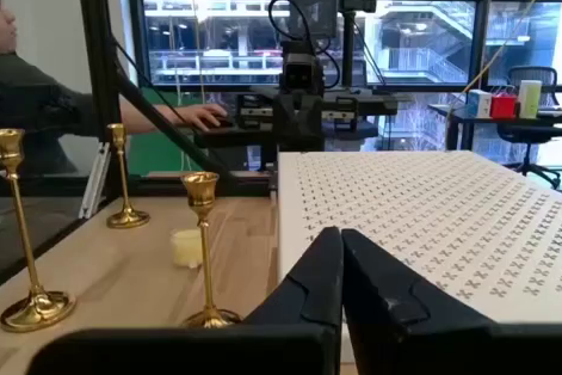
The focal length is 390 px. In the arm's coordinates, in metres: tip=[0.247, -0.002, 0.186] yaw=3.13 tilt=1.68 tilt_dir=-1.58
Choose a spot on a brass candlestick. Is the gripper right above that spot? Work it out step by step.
Brass candlestick: at (43, 308)
Going straight down, the gripper lands: below the image
Offset right in the image ≈ -0.286 m
Offset up in the image ≈ 0.246 m
Image right, in the arm's axes = (cos(yaw), sin(yaw)) = (cos(3.13), sin(3.13)) = (-1.000, 0.012)
Image up, in the arm's axes = (-sin(yaw), cos(yaw)) = (-0.012, -1.000)
Move = offset right × image right + offset up × image up = -0.286 × (-1.000, 0.012) + 0.246 × (-0.012, -1.000) = (0.283, -0.249) m
New position = tip + move = (0.247, -0.002) + (0.283, -0.249) = (0.530, -0.251) m
Distance to move = √(0.283² + (-0.249)²) = 0.377 m
Lined up (within 0.02 m)? 0.377 ≥ 0.02, so no
